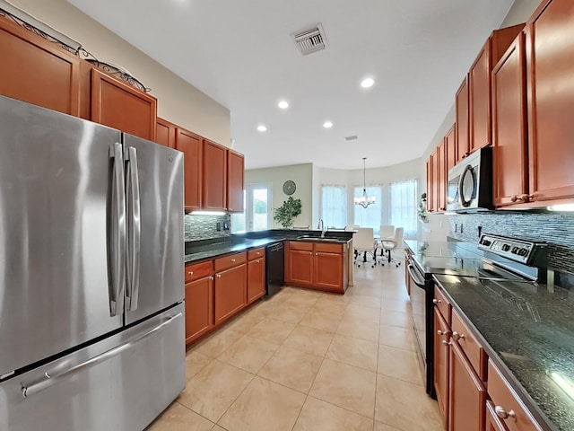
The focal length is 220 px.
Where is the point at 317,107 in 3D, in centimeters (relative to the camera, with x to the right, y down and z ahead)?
(46, -167, 346)

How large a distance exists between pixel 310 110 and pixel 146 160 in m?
2.85

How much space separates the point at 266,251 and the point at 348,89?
8.40ft

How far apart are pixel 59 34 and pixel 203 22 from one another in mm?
1038

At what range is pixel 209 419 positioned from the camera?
1.46 m

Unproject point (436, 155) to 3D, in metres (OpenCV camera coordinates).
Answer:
(2.07, -0.83, 3.11)

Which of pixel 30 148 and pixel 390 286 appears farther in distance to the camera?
pixel 390 286

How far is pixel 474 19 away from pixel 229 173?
2.87m

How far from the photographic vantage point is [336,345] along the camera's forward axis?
2293 millimetres

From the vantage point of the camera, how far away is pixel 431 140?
191 inches

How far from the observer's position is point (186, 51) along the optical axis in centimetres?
228

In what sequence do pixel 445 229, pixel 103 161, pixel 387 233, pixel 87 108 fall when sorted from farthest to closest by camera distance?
pixel 387 233 > pixel 445 229 > pixel 87 108 > pixel 103 161

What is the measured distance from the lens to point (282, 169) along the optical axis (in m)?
7.55

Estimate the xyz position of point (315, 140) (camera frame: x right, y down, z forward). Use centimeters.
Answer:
(63, -168, 502)

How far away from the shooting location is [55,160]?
100 centimetres

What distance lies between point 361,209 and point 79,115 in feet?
24.9

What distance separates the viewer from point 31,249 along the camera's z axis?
0.94 meters

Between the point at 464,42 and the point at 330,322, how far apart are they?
3.23 metres

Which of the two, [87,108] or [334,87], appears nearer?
[87,108]

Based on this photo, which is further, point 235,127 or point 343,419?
point 235,127

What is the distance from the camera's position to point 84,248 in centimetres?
109

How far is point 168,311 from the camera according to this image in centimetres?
155

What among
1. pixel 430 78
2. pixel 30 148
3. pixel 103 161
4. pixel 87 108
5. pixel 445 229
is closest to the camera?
pixel 30 148
